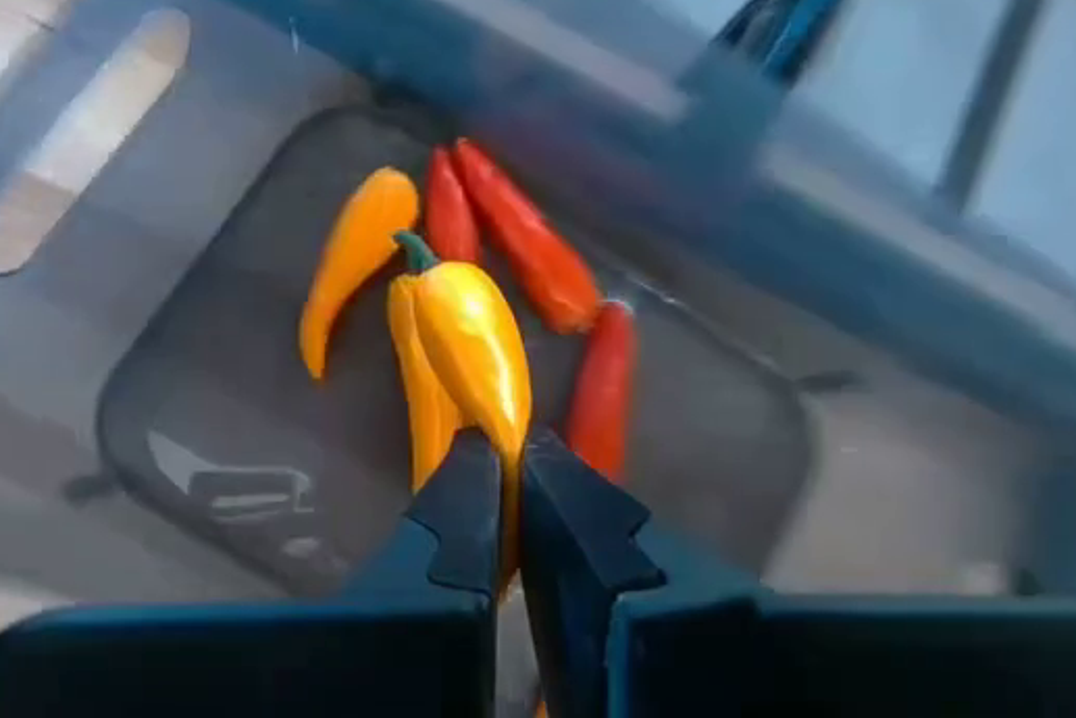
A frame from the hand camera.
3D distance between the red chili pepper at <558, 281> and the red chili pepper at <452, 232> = 0.031 meters.
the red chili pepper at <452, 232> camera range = 0.176 meters.
